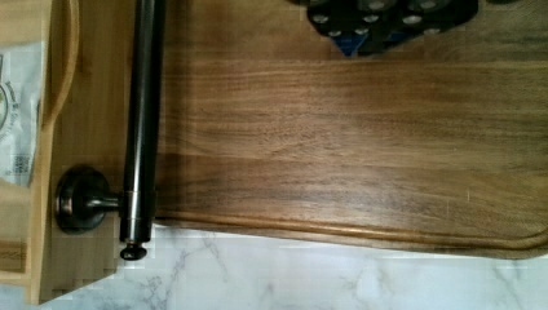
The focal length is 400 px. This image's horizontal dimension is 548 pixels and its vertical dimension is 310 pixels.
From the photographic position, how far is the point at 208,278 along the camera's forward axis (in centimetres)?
35.3

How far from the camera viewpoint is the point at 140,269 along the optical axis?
367 millimetres

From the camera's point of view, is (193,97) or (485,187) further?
(193,97)

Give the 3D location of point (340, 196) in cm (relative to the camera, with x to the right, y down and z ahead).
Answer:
(4.9, 3.7, 32.0)

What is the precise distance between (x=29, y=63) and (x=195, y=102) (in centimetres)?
14.9

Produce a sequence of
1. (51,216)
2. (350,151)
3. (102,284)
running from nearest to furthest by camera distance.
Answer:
(51,216) → (350,151) → (102,284)

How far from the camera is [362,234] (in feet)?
1.040

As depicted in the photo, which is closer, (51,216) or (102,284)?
(51,216)

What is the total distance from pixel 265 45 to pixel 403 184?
0.162 meters

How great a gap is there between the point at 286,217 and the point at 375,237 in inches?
2.86

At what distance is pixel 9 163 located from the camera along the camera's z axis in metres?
0.342

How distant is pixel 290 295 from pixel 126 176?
0.165 metres

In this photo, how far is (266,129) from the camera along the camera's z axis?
336mm

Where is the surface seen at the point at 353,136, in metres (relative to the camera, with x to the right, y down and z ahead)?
(0.059, -0.012, 0.321)

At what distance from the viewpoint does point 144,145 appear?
284mm

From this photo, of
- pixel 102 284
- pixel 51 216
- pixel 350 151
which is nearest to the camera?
pixel 51 216

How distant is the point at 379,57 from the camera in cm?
32.2

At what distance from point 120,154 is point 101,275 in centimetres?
10.1

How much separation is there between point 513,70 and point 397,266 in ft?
0.572

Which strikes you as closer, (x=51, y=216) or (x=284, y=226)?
(x=51, y=216)

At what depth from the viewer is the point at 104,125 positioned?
32.1cm

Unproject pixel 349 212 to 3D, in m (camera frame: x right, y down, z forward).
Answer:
(0.055, 0.049, 0.318)

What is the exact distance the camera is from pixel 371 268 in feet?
1.063
